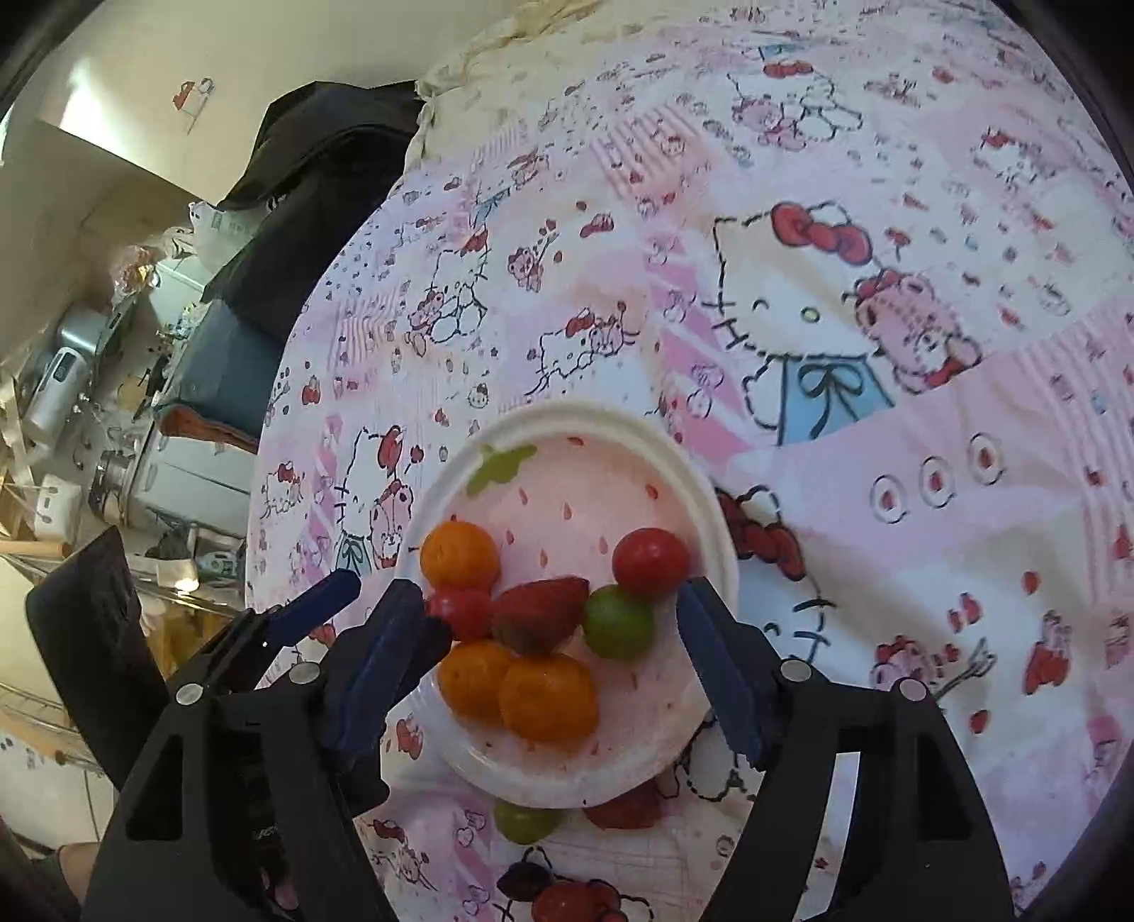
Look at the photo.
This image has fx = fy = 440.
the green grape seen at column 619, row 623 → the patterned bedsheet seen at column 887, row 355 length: 15.5 centimeters
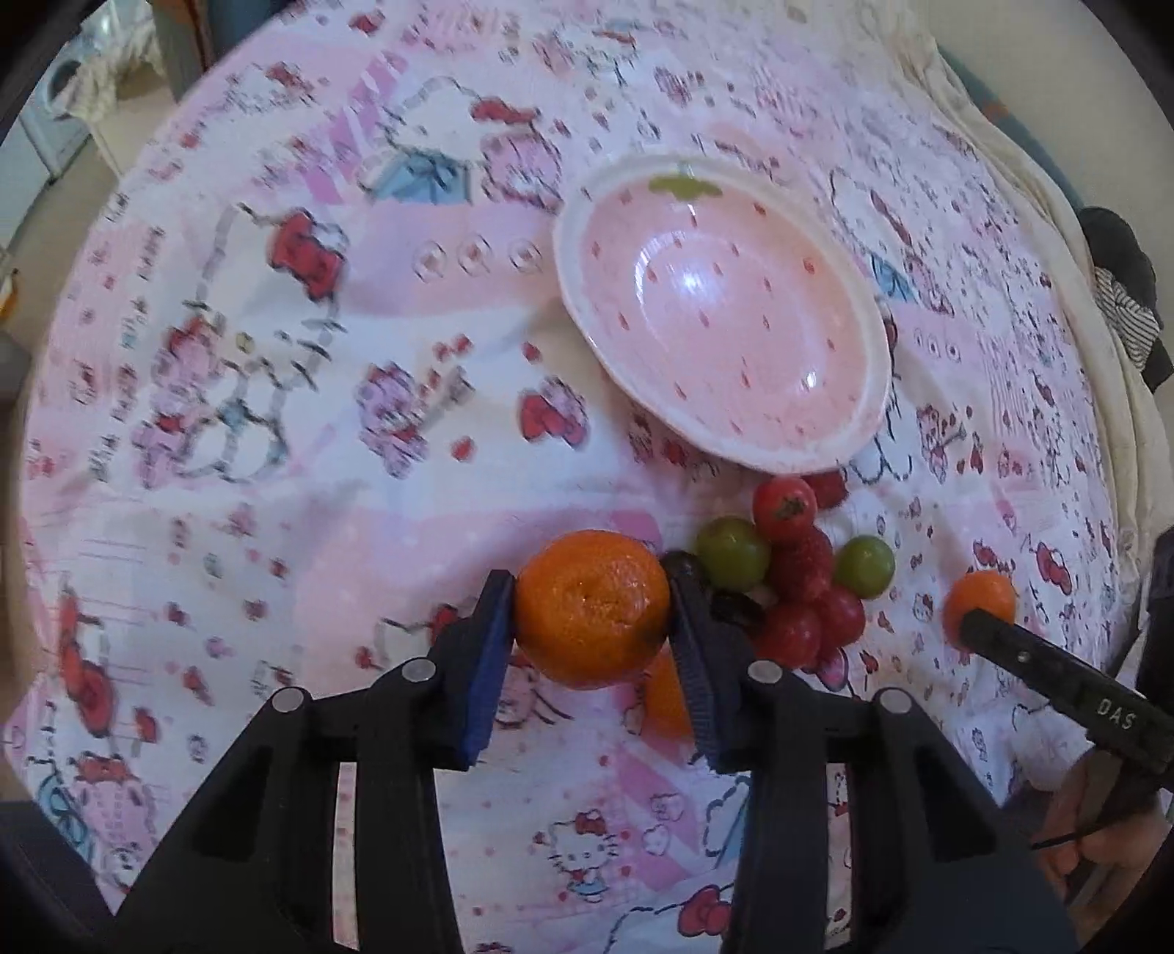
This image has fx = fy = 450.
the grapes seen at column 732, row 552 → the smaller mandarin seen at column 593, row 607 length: 9.3 centimeters
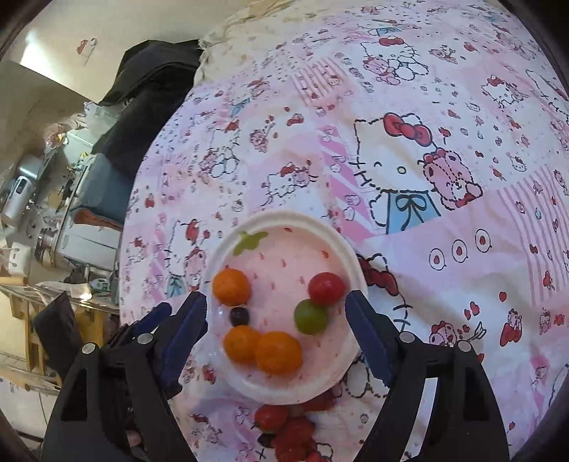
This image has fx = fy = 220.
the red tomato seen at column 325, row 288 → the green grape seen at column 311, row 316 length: 2.8 centimeters
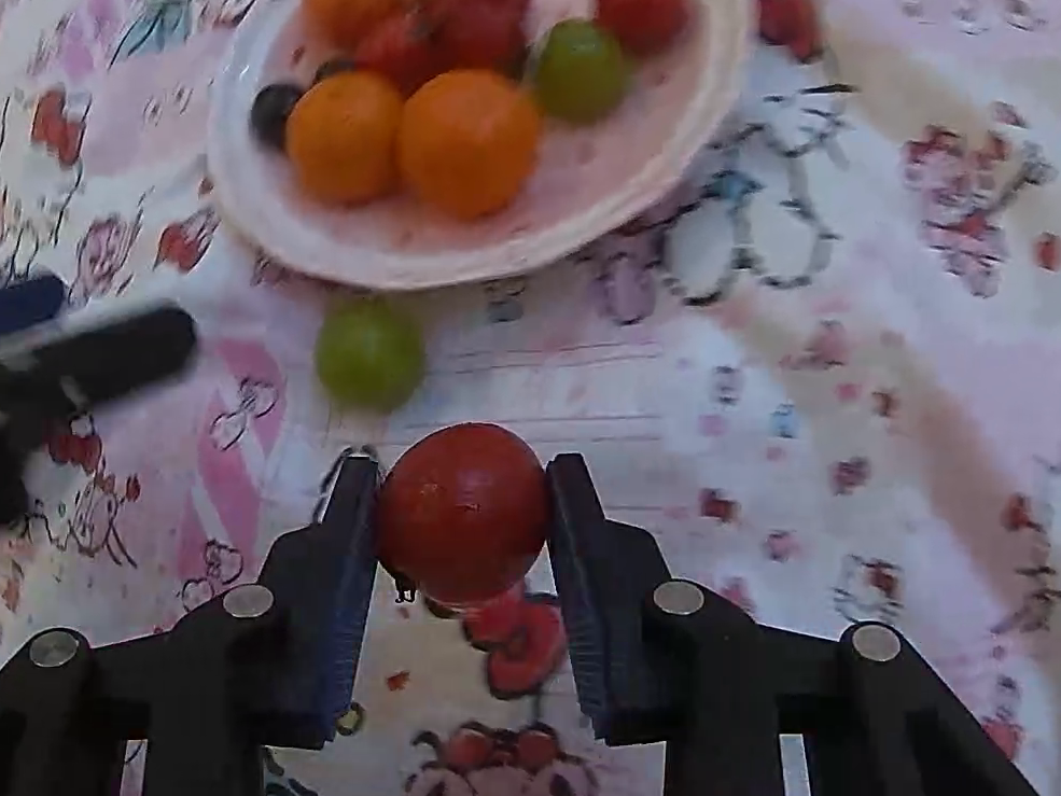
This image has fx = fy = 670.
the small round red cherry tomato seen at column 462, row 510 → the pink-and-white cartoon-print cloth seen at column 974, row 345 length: 13.8 centimeters
